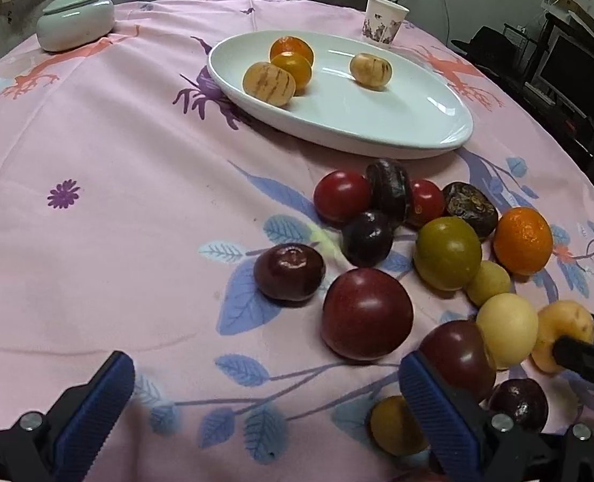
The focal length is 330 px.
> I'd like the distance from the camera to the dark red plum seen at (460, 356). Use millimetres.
approx. 111 mm
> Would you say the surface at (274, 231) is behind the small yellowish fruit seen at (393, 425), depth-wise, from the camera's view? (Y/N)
Y
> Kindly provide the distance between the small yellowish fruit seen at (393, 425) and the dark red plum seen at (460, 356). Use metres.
approx. 0.037 m
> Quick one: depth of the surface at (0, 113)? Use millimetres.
approx. 224 mm
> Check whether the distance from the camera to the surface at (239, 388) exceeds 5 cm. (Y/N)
Y
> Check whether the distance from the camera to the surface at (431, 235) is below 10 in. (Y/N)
Y
